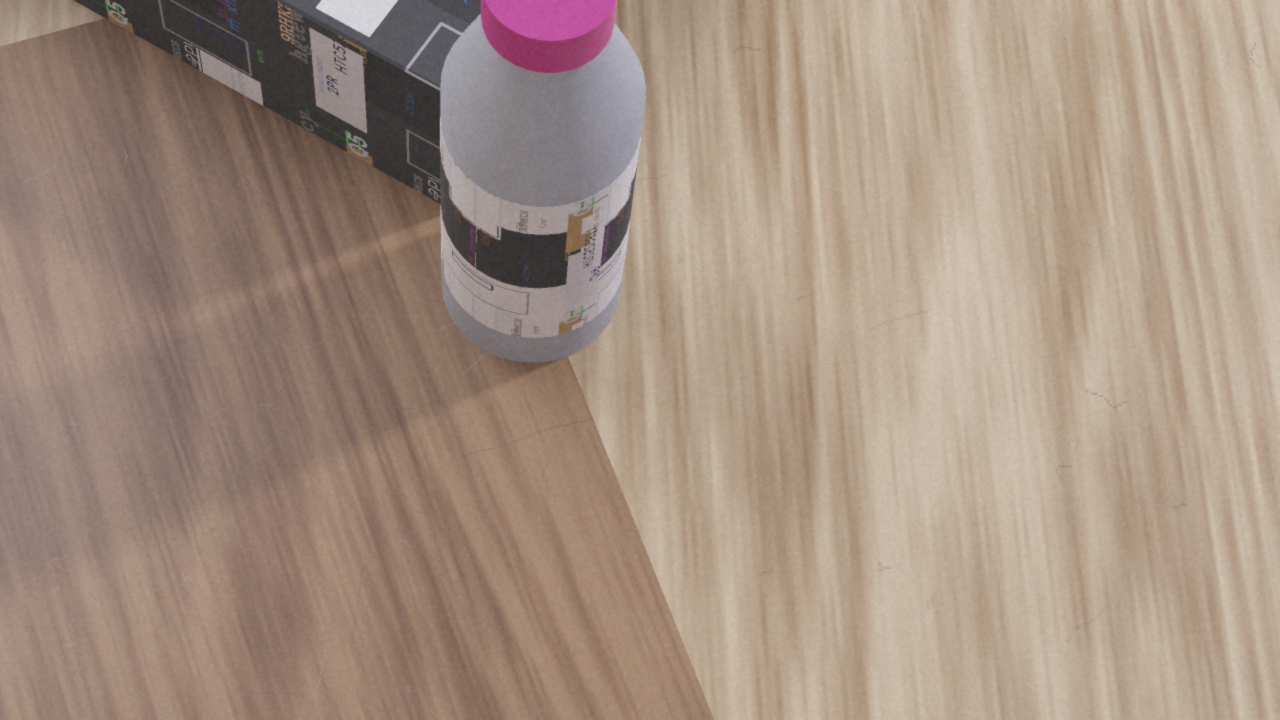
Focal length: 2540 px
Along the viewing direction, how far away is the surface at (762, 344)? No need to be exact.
68 centimeters from the camera.
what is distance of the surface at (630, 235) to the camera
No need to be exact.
69 centimeters, roughly.
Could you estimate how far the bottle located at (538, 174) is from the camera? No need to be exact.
The depth is 58 centimeters.
